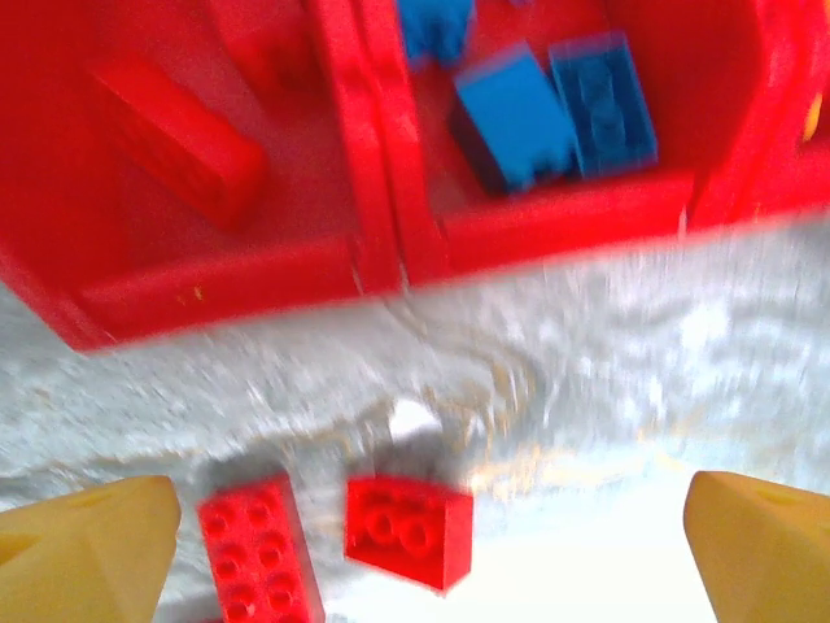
[request] How much do I need to move up or down, in my own frame, to center the gripper on the long red brick seen at (256, 560)? Roughly is fine. Write numbers in words.
[reply] Down ninety-two millimetres.
[request] I need to line up with the tray seen at (235, 278). How far sideways? Roughly is fine. Write numbers in words.
[reply] Left sixty-five millimetres.
[request] Give the along-axis distance from the fingertip plane to the tray seen at (235, 278). Roughly is fine. Write numbers in words.
[reply] Ninety millimetres.
[request] Looking down the gripper's axis, how far ahead of the tips is the square red brick seen at (409, 530)? Roughly is fine. Write numbers in words.
[reply] Sixty-five millimetres.
[request] Tell me the up/down offset of the tray seen at (235, 278) relative to the end effector's line of sight in the wrist image. Roughly is fine. Write numbers in words.
[reply] Up eight millimetres.
[request] What advance is still needed to bring the fingertips level with the long red brick seen at (256, 560)? Roughly is fine. Write numbers in words.
[reply] Sixty millimetres.
[request] On which side, left or right, of the fingers is the long red brick seen at (256, 560)?
[reply] Left.
